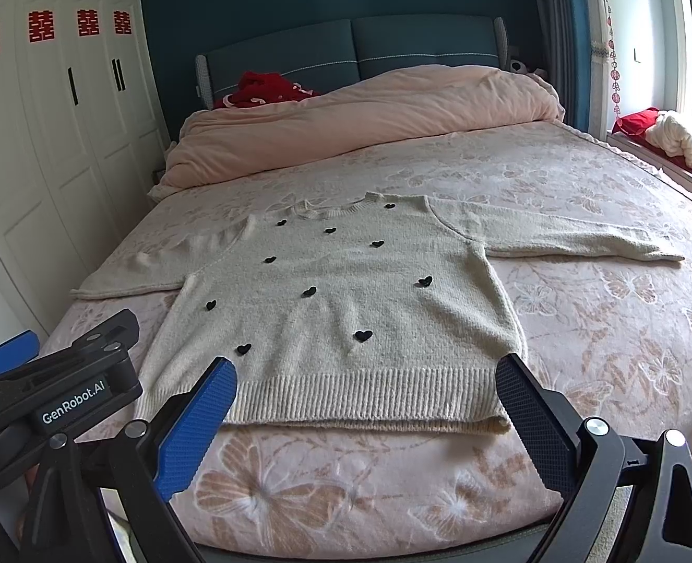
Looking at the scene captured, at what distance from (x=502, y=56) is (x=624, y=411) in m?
2.138

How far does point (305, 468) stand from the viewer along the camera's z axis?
0.261 m

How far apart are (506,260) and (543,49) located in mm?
2223

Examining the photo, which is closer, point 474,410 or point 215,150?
point 474,410

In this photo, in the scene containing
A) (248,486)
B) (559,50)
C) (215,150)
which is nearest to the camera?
(248,486)

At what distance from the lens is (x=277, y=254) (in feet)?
1.832

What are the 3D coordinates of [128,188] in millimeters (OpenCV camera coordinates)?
(-1272, -520, 1512)

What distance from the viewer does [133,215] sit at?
1571 millimetres

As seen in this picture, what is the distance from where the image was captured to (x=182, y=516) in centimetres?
22.7

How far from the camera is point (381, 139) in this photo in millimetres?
1047

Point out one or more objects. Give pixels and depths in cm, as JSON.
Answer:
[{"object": "cream knitted sweater", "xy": [334, 306], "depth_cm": 42.1}]

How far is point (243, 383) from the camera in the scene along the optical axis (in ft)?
1.121

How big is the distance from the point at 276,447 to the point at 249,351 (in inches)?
5.33

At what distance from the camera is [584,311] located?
0.333 m

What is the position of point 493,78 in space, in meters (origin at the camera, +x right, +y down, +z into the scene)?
(0.683, -0.957, 1.192)

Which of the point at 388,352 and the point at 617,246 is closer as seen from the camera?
the point at 388,352

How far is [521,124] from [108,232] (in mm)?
2071

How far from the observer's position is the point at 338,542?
208 mm
